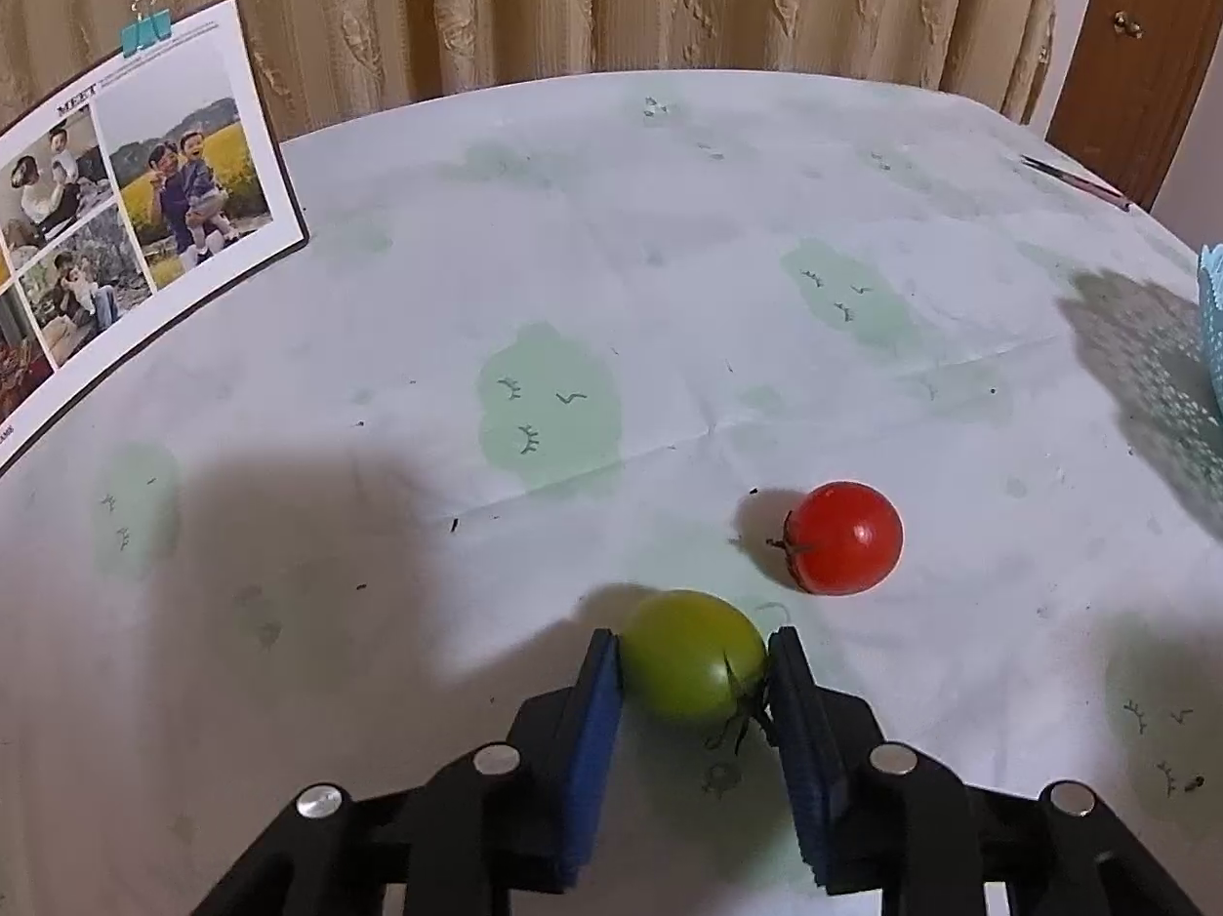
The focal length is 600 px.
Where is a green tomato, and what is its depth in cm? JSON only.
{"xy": [694, 657], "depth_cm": 11.0}
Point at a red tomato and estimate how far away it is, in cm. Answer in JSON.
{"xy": [845, 537], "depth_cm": 13.0}
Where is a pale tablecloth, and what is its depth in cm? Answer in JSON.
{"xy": [604, 259], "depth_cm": 21.9}
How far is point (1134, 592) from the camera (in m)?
0.146
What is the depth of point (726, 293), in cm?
21.1
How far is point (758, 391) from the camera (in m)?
0.182
